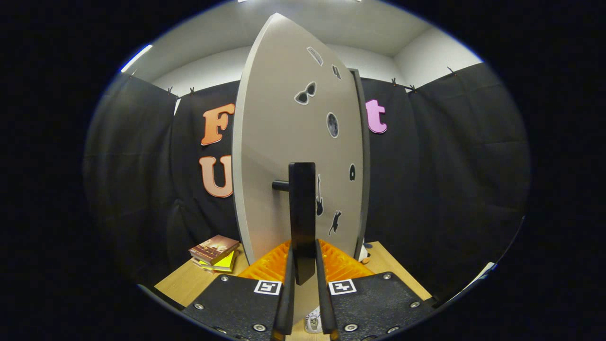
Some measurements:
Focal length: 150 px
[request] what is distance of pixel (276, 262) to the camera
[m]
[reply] Roughly 0.102 m
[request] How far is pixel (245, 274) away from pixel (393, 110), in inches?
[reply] Roughly 46.6 in
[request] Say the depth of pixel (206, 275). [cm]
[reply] Roughly 44.7 cm
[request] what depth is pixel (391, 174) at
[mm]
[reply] Roughly 900 mm
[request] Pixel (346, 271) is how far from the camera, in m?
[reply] Roughly 0.086 m
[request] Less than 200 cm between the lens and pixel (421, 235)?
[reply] Yep
